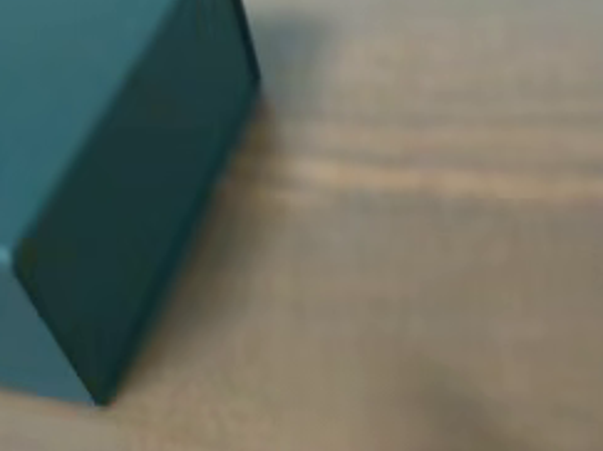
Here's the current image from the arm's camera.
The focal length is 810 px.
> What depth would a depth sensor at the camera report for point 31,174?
0.240 m
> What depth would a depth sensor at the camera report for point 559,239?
0.291 m
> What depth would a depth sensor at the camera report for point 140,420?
0.270 m
